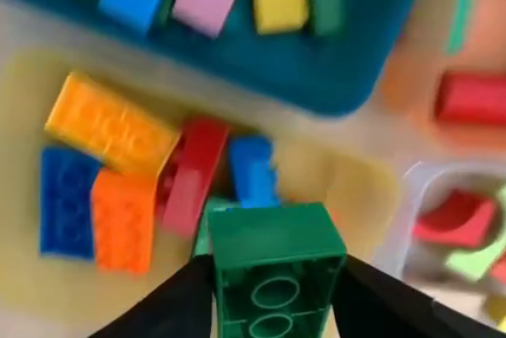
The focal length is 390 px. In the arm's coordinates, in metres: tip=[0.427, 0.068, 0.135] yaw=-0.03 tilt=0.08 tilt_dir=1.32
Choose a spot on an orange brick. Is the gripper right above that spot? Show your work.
Orange brick: pixel (97, 122)
Spot straight below the gripper: (271, 279)
Gap right in the picture: about -0.080 m
Gap up in the picture: about 0.039 m
Picture right, in the arm's axes = (cos(yaw), sin(yaw)) = (cos(-0.03), sin(-0.03)) = (1.000, -0.030)
Picture up, in the arm's axes = (-sin(yaw), cos(yaw)) = (0.030, 1.000)
Move = gap right * picture right + gap up * picture up = -0.080 * (1.000, -0.030) + 0.039 * (0.030, 1.000) = (-0.079, 0.041) m
Target = tip + move = (0.427, 0.068) + (-0.079, 0.041) = (0.348, 0.109) m
Distance to move = sqrt((-0.079)^2 + 0.041^2) = 0.089 m
Lined up (within 0.02 m)? 0.089 >= 0.02, so no
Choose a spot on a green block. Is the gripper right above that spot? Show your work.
Green block: pixel (281, 252)
Spot straight below the gripper: (271, 279)
Gap right in the picture: about 0.001 m
Gap up in the picture: about 0.014 m
Picture right, in the arm's axes = (cos(yaw), sin(yaw)) = (cos(-0.03), sin(-0.03)) = (1.000, -0.030)
Picture up, in the arm's axes = (-sin(yaw), cos(yaw)) = (0.030, 1.000)
Move = gap right * picture right + gap up * picture up = 0.001 * (1.000, -0.030) + 0.014 * (0.030, 1.000) = (0.001, 0.014) m
Target = tip + move = (0.427, 0.068) + (0.001, 0.014) = (0.428, 0.082) m
Distance to move = sqrt(0.001^2 + 0.014^2) = 0.014 m
Lined up (within 0.02 m)? 0.014 < 0.02, so yes
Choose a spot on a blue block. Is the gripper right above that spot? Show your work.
Blue block: pixel (71, 169)
Spot straight below the gripper: (271, 279)
Gap right in the picture: about -0.098 m
Gap up in the picture: about 0.013 m
Picture right, in the arm's axes = (cos(yaw), sin(yaw)) = (cos(-0.03), sin(-0.03)) = (1.000, -0.030)
Picture up, in the arm's axes = (-sin(yaw), cos(yaw)) = (0.030, 1.000)
Move = gap right * picture right + gap up * picture up = -0.098 * (1.000, -0.030) + 0.013 * (0.030, 1.000) = (-0.098, 0.016) m
Target = tip + move = (0.427, 0.068) + (-0.098, 0.016) = (0.329, 0.084) m
Distance to move = sqrt((-0.098)^2 + 0.016^2) = 0.099 m
Lined up (within 0.02 m)? 0.099 >= 0.02, so no
